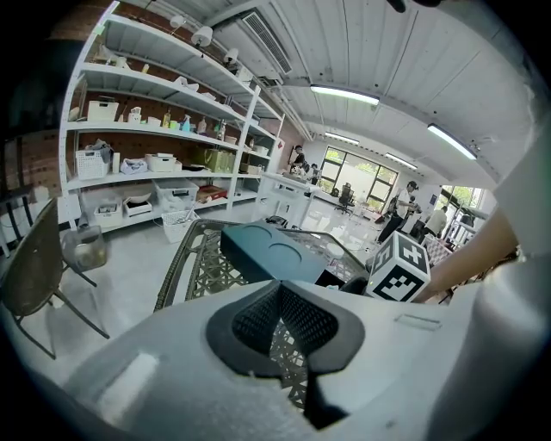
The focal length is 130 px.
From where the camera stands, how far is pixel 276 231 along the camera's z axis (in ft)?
1.228

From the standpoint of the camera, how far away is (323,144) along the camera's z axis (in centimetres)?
502.2

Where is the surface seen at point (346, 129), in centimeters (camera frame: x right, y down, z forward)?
(210.7, -270.0, 324.7)

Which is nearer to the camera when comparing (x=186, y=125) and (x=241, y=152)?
(x=186, y=125)

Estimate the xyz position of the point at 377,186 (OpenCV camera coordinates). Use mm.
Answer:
(4229, -1336, 4633)

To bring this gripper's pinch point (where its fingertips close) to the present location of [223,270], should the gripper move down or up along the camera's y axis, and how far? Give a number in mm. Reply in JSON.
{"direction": "down", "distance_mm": 71}

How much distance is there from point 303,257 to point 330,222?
313.7 cm

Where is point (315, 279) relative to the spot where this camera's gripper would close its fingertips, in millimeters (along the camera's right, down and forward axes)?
(65, 65, 121)

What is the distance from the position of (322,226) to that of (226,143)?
234.9 centimetres

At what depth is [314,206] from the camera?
166.34 inches

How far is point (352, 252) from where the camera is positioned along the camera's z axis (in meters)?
1.976

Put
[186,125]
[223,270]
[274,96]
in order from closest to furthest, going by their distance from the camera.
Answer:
[223,270] < [186,125] < [274,96]

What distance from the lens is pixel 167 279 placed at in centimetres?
19.2

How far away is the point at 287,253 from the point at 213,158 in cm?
171.8

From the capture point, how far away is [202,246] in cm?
33.1

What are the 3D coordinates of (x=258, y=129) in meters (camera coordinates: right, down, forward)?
(-0.309, -1.466, 1.903)

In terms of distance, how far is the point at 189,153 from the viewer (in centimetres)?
162.0

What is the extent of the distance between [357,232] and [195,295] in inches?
142.56

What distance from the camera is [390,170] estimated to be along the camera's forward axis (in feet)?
13.909

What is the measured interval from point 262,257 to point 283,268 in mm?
48

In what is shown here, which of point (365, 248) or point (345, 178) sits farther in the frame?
point (345, 178)

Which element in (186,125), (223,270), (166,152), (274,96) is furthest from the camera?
(274,96)

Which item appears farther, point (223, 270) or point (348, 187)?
point (348, 187)

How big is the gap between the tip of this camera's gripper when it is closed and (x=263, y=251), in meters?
0.166

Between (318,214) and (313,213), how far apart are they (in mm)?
161

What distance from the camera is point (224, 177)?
2.386m

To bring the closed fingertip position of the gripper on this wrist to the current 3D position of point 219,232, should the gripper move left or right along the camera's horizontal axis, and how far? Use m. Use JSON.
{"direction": "left", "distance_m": 0.198}
